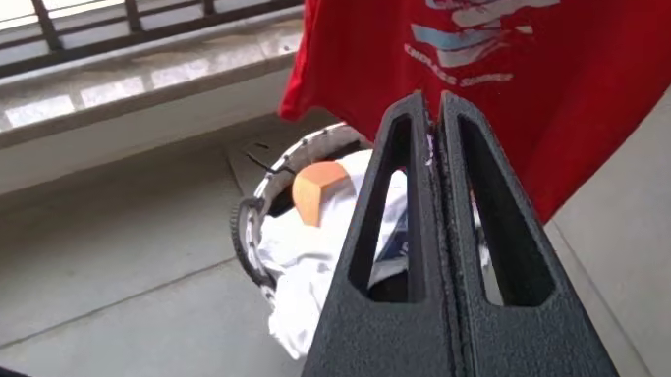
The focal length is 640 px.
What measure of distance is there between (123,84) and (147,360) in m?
0.522

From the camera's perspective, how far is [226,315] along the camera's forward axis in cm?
129.9

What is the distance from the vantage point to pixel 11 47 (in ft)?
3.703

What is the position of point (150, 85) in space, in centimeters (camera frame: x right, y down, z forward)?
(-33.6, -19.0, 117.5)

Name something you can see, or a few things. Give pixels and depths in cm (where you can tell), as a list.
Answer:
- basket (251,220)
- white printed garment (305,260): 93.3 cm

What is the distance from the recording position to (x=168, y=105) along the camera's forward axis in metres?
1.206

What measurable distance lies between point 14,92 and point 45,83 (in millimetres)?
53

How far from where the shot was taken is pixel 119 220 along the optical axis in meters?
1.342

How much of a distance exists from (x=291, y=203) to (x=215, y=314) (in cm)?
37.0

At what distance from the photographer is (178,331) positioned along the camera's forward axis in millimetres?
1279

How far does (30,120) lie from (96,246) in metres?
0.311

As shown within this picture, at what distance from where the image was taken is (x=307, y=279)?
89.5 cm

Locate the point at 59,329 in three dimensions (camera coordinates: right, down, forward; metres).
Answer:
(-0.520, 0.264, 1.256)

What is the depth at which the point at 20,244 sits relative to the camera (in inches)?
51.25

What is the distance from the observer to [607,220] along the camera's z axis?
1.427 meters
